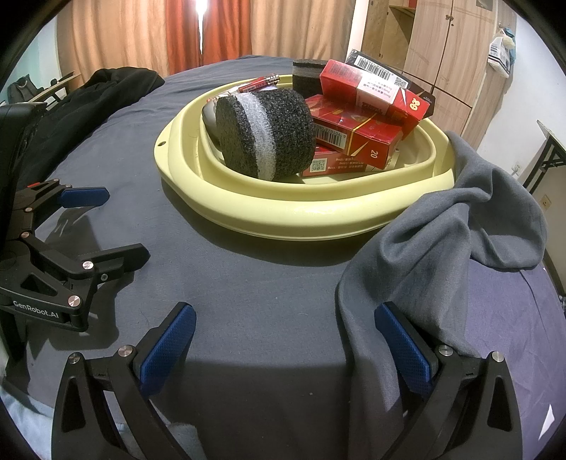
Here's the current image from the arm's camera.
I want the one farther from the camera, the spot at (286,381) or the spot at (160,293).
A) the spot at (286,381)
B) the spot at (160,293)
B) the spot at (160,293)
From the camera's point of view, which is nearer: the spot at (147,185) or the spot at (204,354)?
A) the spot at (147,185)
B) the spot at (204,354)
B) the spot at (204,354)
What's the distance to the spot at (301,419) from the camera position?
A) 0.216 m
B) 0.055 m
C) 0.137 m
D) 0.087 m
D) 0.087 m
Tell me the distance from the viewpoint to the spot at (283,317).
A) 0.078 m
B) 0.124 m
B) 0.124 m
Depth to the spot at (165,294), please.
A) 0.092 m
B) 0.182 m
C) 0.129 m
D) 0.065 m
C) 0.129 m
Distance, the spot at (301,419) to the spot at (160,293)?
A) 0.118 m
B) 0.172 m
A) 0.118 m
